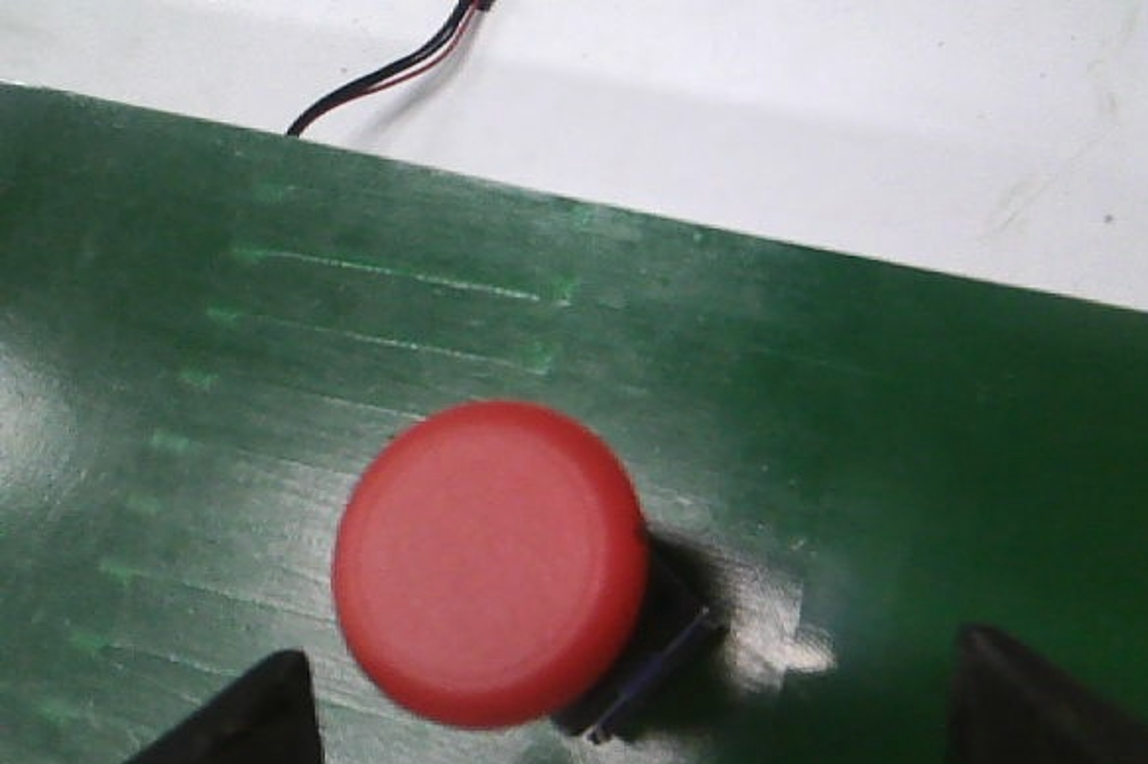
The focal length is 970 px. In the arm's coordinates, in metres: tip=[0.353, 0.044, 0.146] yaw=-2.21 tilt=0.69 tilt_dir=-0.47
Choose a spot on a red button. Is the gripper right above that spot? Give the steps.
Red button: pixel (493, 556)
Where the gripper would land: (692, 732)
Error right in the image ≈ -0.016 m
Error up in the image ≈ 0.018 m
Image right, in the arm's axes = (cos(yaw), sin(yaw)) = (cos(-2.21), sin(-2.21)) = (-0.597, -0.803)
Image up, in the arm's axes = (-sin(yaw), cos(yaw)) = (0.803, -0.597)
Move = error right × image right + error up × image up = -0.016 × (-0.597, -0.803) + 0.018 × (0.803, -0.597) = (0.024, 0.002) m
Goal = tip + move = (0.353, 0.044) + (0.024, 0.002) = (0.377, 0.046) m
Distance to move = √(0.024² + 0.002²) = 0.024 m
Lined up (within 0.02 m)? 0.024 ≥ 0.02, so no
